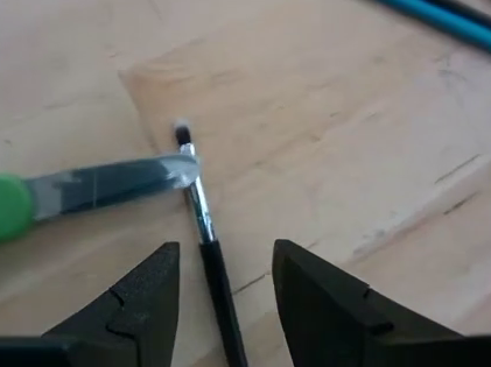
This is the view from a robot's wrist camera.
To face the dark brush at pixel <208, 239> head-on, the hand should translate 0.006 metres left and 0.001 metres up.
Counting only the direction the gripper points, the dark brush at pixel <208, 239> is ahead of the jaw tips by 0.008 metres.
